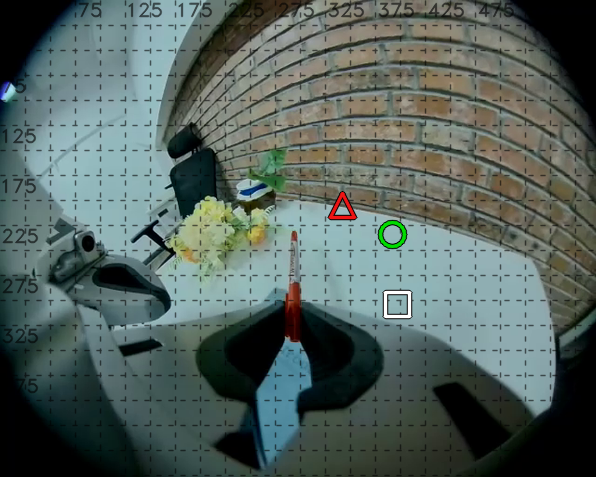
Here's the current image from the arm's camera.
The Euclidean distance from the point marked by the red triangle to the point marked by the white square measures 354 mm.
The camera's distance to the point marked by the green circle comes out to 222 mm.
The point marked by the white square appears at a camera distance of 137 mm.
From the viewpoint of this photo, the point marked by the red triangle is 442 mm away.
